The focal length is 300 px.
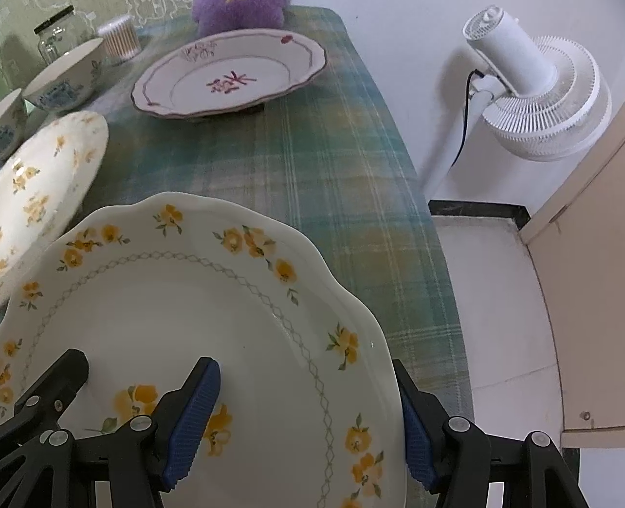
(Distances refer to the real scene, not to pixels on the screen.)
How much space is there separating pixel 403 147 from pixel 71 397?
25.6cm

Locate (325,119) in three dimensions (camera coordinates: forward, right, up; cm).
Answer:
(22.2, 1.1, 10.8)

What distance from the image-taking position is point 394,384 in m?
0.088

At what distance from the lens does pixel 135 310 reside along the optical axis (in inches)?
5.04

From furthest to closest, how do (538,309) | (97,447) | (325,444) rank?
1. (538,309)
2. (325,444)
3. (97,447)

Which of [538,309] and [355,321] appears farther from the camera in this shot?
[538,309]

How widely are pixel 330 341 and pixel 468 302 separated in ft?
3.228

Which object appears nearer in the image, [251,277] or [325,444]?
[325,444]

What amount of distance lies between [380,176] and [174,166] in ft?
0.480

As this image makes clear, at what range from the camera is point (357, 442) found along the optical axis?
3.41 inches

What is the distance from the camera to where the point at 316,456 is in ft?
0.308

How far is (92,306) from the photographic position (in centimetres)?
12.5

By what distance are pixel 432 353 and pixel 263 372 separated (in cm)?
8.7

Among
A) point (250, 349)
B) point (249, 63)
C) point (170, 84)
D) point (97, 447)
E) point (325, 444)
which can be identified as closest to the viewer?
point (97, 447)

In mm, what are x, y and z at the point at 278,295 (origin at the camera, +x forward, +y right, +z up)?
(118, -14, -16)

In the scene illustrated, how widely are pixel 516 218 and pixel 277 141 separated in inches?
49.20

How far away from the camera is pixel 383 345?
0.094m

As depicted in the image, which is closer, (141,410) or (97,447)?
(97,447)

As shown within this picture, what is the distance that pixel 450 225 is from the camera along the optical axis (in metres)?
1.056

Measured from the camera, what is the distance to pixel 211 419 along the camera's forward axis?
10.7 centimetres

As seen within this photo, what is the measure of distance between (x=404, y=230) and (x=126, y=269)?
0.511 ft

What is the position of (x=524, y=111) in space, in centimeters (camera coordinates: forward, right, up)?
(36.3, 35.1, 24.7)

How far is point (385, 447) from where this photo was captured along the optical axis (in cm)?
7.9
